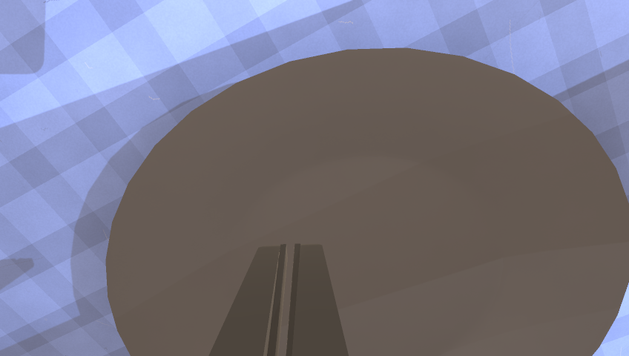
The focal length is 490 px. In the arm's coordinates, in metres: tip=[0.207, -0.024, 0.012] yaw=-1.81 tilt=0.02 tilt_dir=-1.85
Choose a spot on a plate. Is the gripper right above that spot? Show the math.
Plate: at (394, 202)
Spot straight below the gripper: (297, 115)
Error right in the image ~ 0.042 m
Error up in the image ~ -0.049 m
Image right, in the arm's axes = (cos(yaw), sin(yaw)) = (cos(-1.81), sin(-1.81)) = (-0.237, -0.972)
Image up, in the arm's axes = (-sin(yaw), cos(yaw)) = (0.972, -0.237)
Move = error right * image right + error up * image up = 0.042 * (-0.237, -0.972) + (-0.049) * (0.972, -0.237) = (-0.058, -0.029) m
Target = tip + move = (0.207, -0.024) + (-0.058, -0.029) = (0.149, -0.053) m
Length of the move = sqrt((-0.058)**2 + (-0.029)**2) = 0.065 m
Lined up (within 0.02 m)? 0.065 >= 0.02, so no
